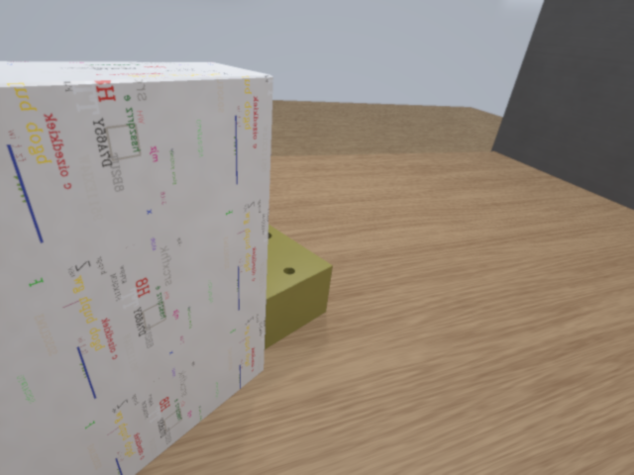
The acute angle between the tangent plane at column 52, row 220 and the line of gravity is 0 degrees.
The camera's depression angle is 30 degrees.
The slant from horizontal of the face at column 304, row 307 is 90 degrees.
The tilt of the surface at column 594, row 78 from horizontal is 90 degrees.
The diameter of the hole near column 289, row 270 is 0.4 inches.
